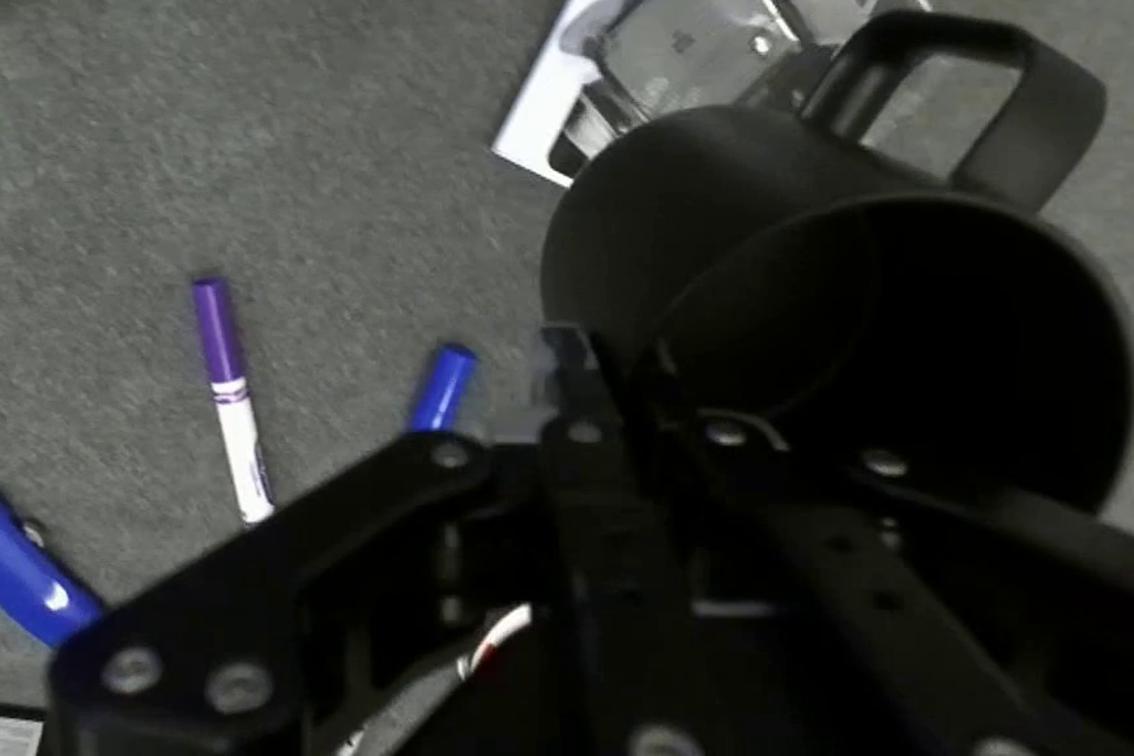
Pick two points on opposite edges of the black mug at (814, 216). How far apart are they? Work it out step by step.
Real span: about 9.2 cm
Endpoints: (585, 167), (1106, 279)
Apparent span = sqrt((1106 - 585)^2 + (279 - 167)^2) = 533 px
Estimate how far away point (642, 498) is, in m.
0.105
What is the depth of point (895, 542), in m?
0.113
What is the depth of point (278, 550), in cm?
10.0
